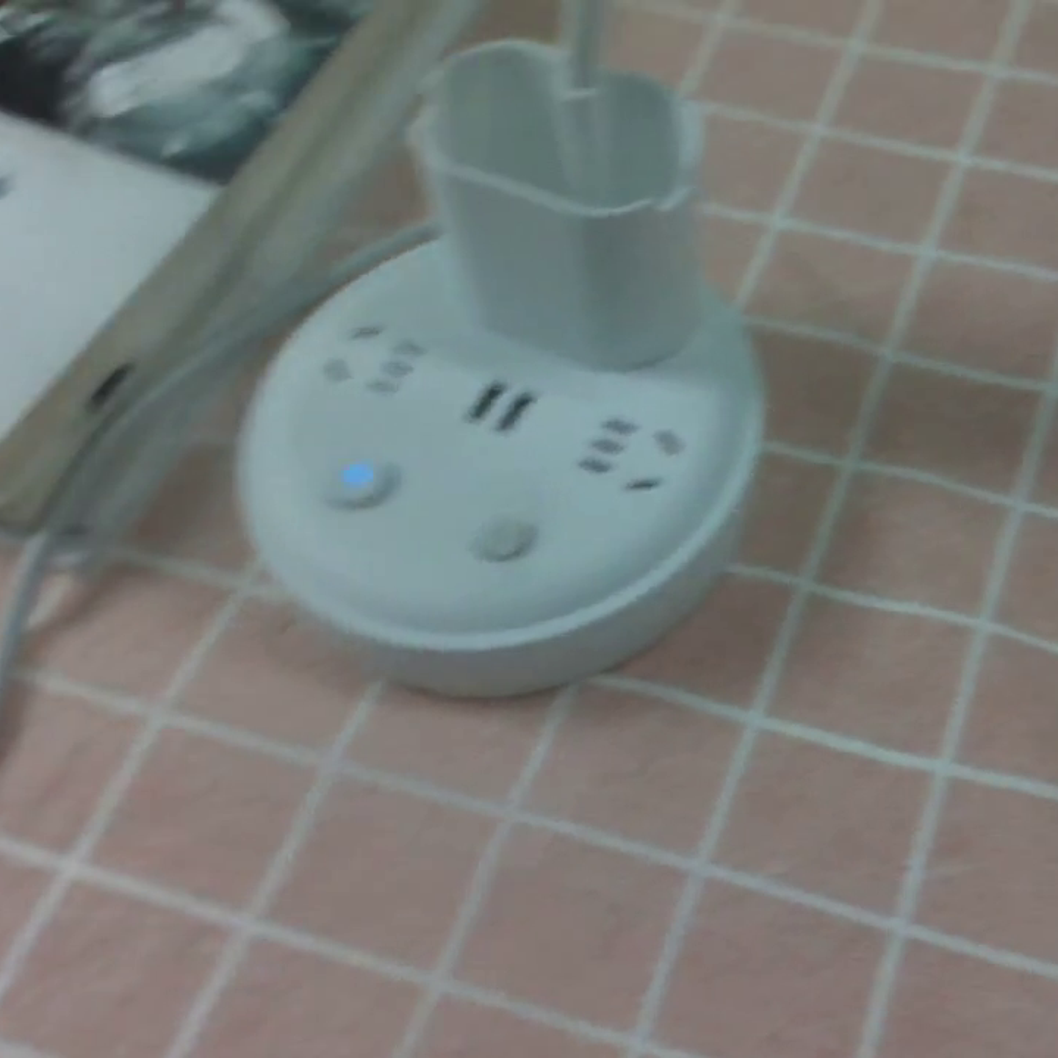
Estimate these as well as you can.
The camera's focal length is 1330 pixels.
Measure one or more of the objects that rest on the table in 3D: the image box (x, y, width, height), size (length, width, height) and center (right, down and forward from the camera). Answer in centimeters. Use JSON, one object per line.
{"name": "white round power strip", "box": [238, 240, 526, 457], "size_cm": [12.7, 11.2, 3.1], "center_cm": [-0.7, -1.2, 34.8]}

